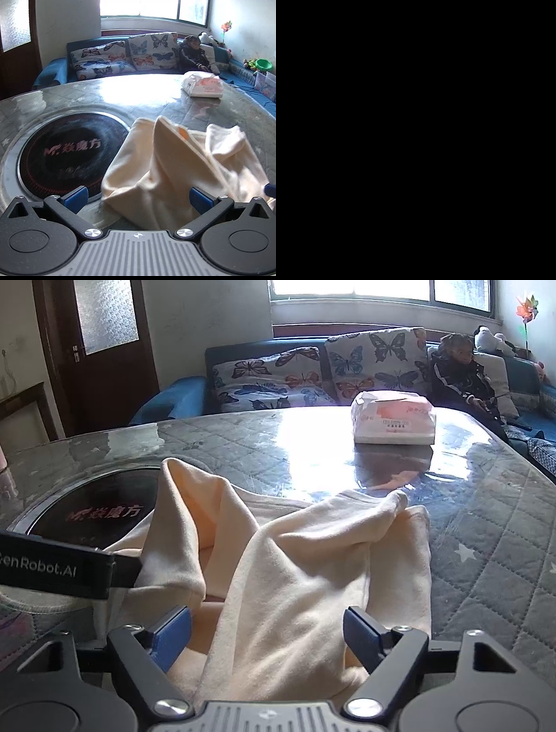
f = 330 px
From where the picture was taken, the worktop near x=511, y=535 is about 0.9 feet away.
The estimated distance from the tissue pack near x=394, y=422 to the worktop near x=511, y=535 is 0.8 feet.
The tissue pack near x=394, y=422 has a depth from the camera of 1.4 feet.
